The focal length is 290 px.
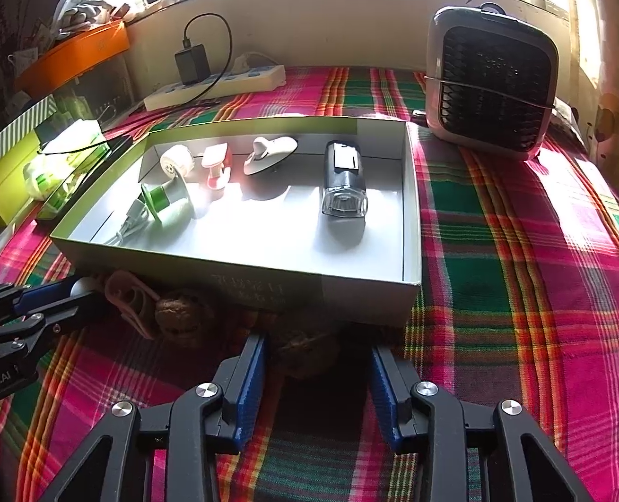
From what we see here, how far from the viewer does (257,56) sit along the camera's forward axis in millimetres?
421

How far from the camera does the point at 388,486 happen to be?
0.271ft

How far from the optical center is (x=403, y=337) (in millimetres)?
126

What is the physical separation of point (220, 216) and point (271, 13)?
17.94 inches

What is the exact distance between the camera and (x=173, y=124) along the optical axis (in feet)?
1.12

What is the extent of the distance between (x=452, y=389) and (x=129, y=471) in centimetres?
12.3

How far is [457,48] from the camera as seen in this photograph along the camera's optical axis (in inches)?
6.55

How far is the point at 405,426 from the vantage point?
6.7 cm

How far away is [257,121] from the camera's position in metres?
0.22

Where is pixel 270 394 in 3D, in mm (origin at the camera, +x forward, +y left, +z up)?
(115, 17, -62)

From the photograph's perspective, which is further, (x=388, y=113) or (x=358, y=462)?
(x=388, y=113)

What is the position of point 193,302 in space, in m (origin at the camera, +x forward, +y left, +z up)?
(0.121, 0.052, -0.023)

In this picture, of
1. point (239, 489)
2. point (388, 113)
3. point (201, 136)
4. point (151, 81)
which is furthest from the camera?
point (151, 81)

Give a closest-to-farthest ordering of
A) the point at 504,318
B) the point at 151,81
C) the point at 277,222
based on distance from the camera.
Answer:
the point at 504,318, the point at 277,222, the point at 151,81

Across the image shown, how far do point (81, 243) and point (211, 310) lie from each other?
10.4 centimetres

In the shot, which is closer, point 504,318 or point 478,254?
point 504,318

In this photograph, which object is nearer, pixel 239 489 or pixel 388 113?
pixel 239 489

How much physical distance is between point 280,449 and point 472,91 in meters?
0.27

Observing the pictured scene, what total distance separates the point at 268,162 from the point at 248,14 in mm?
434

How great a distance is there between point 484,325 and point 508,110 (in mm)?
181

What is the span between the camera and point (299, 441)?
0.10 meters

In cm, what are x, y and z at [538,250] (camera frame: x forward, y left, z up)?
(14.8, -15.1, 0.2)

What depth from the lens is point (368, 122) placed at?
201 millimetres
